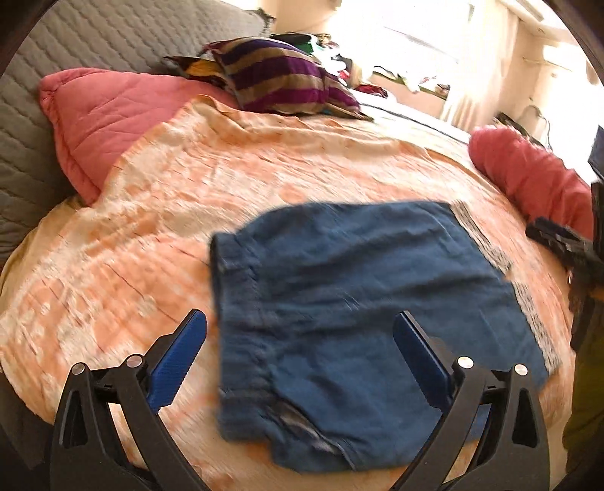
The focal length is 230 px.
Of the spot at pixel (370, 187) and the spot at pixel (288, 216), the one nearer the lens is the spot at pixel (288, 216).
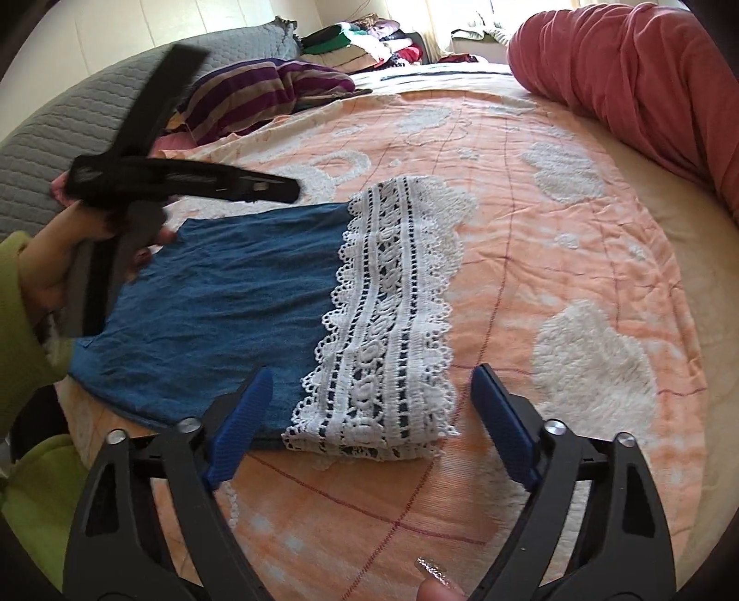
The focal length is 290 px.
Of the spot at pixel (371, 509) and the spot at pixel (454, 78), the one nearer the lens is the spot at pixel (371, 509).
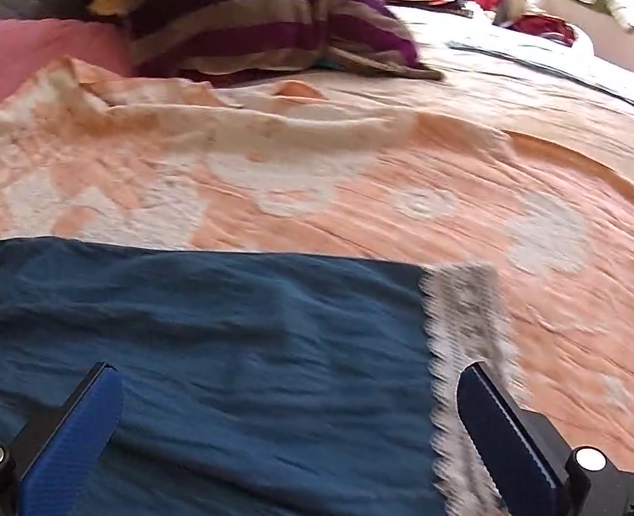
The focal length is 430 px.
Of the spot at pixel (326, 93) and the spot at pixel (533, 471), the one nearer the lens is the spot at pixel (533, 471).
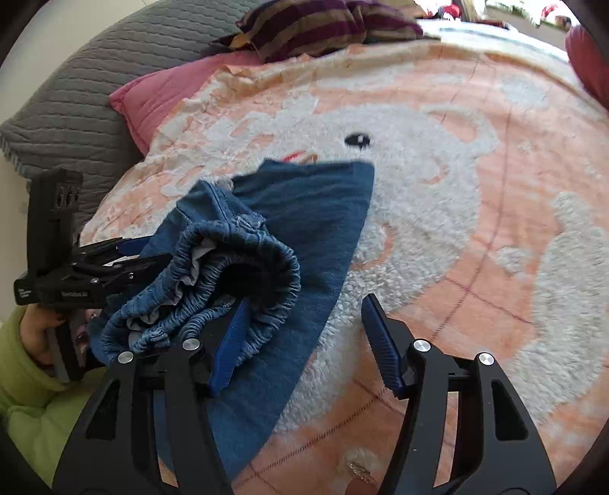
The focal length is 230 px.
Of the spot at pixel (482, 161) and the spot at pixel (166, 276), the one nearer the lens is the spot at pixel (166, 276).
